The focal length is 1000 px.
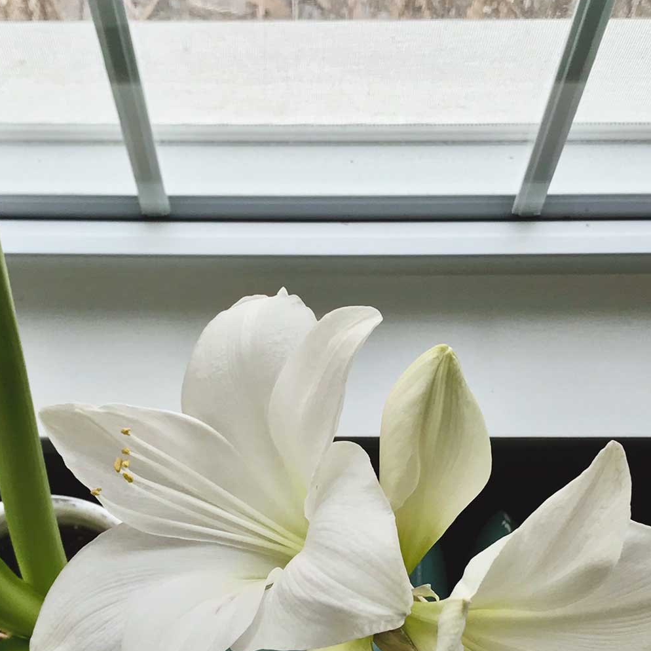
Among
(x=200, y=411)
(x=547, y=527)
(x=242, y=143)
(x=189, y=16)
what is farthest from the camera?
(x=242, y=143)

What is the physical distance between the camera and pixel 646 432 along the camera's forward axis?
861 mm

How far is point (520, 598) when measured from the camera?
1.30 ft

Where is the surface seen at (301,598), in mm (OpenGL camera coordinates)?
(-9, -100, -360)

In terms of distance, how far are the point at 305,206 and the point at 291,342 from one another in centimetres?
46

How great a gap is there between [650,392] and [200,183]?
1.43 ft

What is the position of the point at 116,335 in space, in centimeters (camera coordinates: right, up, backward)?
(-18, -1, -88)

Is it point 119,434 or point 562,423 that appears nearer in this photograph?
point 119,434

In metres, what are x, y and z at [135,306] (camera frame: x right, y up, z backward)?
(-0.17, 0.02, -0.89)

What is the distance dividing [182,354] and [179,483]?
439 millimetres

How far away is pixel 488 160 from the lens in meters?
0.90

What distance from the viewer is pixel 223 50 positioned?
0.80 m

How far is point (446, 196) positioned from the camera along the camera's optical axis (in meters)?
0.89

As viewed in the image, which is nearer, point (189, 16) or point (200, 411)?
point (200, 411)

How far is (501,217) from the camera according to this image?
0.90 m

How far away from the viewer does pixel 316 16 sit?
2.51 feet

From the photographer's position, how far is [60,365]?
867 millimetres

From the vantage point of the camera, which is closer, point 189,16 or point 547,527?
point 547,527

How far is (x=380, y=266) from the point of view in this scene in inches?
34.9

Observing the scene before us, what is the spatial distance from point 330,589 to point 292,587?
0.02 meters

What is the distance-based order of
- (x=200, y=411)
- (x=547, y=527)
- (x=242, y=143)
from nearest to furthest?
(x=547, y=527) → (x=200, y=411) → (x=242, y=143)

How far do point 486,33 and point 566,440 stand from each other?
0.35m

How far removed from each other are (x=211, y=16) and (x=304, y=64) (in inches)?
3.4
